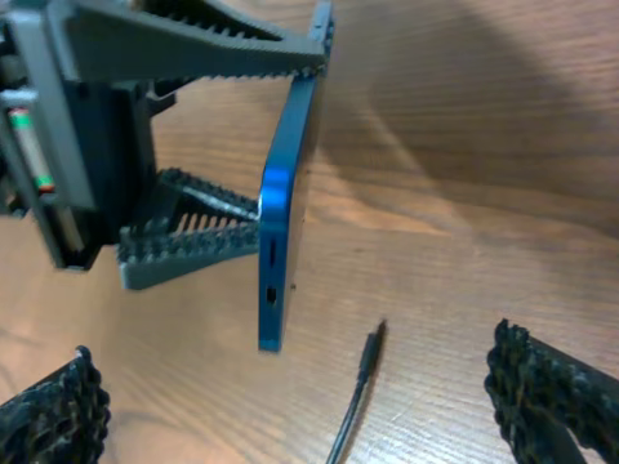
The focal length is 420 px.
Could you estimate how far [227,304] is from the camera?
13.40 inches

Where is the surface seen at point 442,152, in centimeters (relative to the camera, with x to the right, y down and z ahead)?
(8.7, -5.2, 27.9)

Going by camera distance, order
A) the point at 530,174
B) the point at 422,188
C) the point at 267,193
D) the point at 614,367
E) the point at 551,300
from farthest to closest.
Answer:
the point at 422,188
the point at 530,174
the point at 551,300
the point at 614,367
the point at 267,193

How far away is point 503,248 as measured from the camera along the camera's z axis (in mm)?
243

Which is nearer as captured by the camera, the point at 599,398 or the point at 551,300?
the point at 599,398

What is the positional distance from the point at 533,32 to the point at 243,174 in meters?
0.238

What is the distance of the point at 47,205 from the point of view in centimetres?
14.0

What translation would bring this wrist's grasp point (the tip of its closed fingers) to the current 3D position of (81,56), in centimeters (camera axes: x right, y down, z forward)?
(-5.4, -8.1, 1.2)

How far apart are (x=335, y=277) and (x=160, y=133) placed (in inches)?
11.62

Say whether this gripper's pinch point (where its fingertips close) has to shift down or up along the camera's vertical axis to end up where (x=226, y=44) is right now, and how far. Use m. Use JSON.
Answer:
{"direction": "up", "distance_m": 0.090}

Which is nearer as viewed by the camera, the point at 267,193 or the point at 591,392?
the point at 591,392

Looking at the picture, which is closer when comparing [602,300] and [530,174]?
[602,300]

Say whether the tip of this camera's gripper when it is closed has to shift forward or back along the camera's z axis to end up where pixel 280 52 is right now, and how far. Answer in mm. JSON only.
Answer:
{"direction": "forward", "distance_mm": 33}

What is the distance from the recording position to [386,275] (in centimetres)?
27.5

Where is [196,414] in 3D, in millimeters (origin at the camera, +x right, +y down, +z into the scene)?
(-89, 144, 324)

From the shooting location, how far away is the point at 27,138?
0.401 ft

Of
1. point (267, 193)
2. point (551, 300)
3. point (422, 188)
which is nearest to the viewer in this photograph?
point (267, 193)

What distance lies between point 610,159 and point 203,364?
30.4 cm

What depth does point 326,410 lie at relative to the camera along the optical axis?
270 millimetres

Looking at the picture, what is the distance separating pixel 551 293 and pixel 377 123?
16.2cm

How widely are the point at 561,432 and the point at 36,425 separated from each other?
90 millimetres

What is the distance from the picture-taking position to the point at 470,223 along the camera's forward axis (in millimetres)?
257

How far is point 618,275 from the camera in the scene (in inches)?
8.36

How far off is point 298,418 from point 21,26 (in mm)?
259

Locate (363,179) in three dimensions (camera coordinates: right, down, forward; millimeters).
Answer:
(38, -38, 306)

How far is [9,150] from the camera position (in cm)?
12.3

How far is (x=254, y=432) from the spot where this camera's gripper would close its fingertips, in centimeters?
22.7
